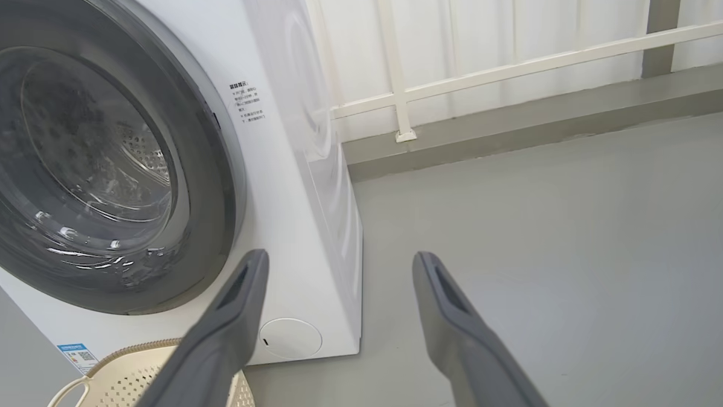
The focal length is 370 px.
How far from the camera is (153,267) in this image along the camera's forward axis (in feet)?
1.58

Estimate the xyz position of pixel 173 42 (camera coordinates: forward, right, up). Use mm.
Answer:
(362, -194, 168)

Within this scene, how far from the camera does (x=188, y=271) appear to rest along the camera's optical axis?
47.0 centimetres

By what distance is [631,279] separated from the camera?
2.132 ft

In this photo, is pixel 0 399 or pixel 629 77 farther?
pixel 629 77

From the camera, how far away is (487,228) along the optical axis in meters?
0.85

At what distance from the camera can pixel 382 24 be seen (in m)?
1.03

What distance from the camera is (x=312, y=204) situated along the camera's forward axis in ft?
1.56

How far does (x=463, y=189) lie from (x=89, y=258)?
2.802ft

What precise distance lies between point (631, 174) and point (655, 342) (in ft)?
1.66

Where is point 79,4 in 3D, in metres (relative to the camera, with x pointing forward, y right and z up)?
(0.318, -0.268, 0.190)

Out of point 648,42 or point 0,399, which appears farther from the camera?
point 648,42

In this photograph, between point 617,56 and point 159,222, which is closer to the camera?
point 159,222

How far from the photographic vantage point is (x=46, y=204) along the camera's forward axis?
506mm

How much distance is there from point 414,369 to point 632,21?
1.20 m

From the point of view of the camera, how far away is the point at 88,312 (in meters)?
0.57

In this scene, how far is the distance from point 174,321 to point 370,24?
35.62 inches

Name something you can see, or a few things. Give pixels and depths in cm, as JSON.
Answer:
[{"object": "white railing", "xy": [524, 67], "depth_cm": 112.5}]
